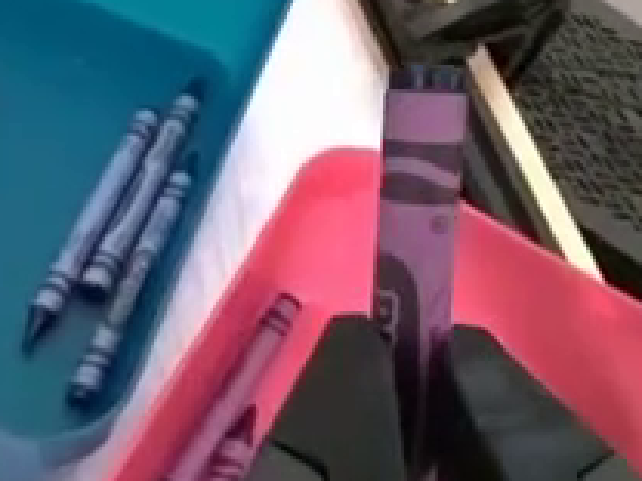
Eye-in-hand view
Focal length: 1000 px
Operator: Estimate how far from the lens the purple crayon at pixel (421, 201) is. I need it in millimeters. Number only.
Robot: 100
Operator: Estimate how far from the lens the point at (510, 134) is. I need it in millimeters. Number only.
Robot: 365
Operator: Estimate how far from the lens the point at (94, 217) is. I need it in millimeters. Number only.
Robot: 304
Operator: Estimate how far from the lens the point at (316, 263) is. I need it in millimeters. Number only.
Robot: 291
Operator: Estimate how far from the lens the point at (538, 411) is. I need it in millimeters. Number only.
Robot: 84
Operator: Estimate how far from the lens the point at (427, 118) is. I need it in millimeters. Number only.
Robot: 100
